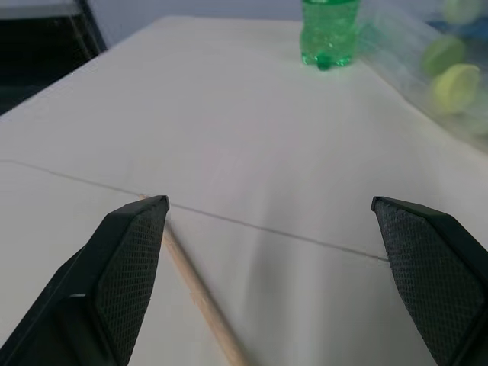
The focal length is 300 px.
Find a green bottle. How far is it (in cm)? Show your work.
Position in the image: (329, 32)
Endpoints: (301, 33), (356, 35)
Apparent span = √((356 − 301)² + (35 − 33)²) = 55 px
Real span ≈ 5.9 cm
Distance from the camera = focal length × real span / apparent span = 300 × 5.9 / 55 = 32.2 cm
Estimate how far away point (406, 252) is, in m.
0.082
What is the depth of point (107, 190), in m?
0.237
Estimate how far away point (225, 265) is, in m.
0.178
